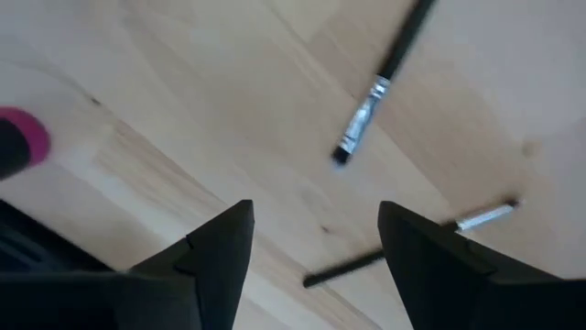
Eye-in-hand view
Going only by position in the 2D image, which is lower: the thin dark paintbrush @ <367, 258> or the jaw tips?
In the 2D image, the thin dark paintbrush @ <367, 258> appears lower than the jaw tips.

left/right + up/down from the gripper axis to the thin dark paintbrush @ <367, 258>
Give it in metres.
The gripper should go 0.038 m right and 0.069 m down.

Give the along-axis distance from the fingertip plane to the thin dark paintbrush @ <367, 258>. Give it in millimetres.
The thin dark paintbrush @ <367, 258>: 61 mm.

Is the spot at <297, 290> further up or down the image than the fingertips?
The spot at <297, 290> is further down in the image.

